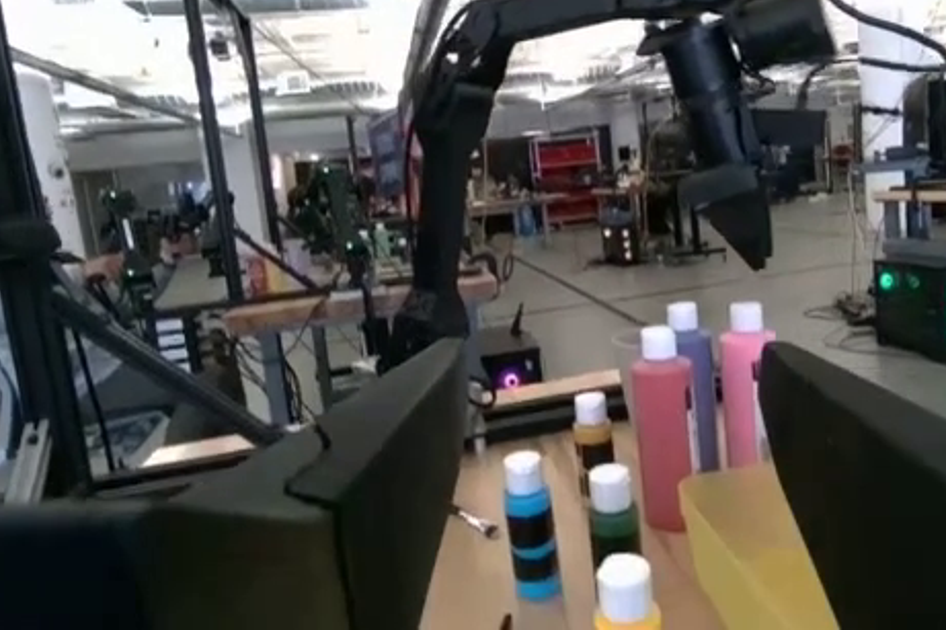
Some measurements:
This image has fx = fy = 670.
Relative to where the gripper currently aims, the yellow bottle at (628, 589) lies 23 millimeters to the right and 208 millimeters down.
Getting the TCP in line with the small blue bottle at (528, 505) takes 32 millimeters to the left and 266 millimeters down.
